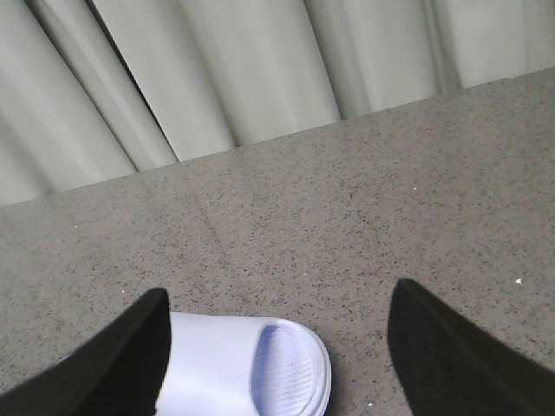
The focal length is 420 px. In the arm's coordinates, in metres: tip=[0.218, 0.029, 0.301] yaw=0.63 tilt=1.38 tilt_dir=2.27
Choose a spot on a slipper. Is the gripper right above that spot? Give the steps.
Slipper: pixel (234, 364)
Going straight down, the gripper lands: below the image
Error right in the image ≈ -0.079 m
Error up in the image ≈ 0.100 m
Image right, in the arm's axes = (cos(yaw), sin(yaw)) = (cos(0.63), sin(0.63)) = (0.808, 0.589)
Image up, in the arm's axes = (-sin(yaw), cos(yaw)) = (-0.589, 0.808)
Move = error right × image right + error up × image up = -0.079 × (0.808, 0.589) + 0.100 × (-0.589, 0.808) = (-0.123, 0.034) m
Target = tip + move = (0.218, 0.029) + (-0.123, 0.034) = (0.095, 0.063) m
Distance to move = √((-0.123)² + 0.034²) = 0.128 m
Lined up (within 0.02 m)? 0.128 ≥ 0.02, so no
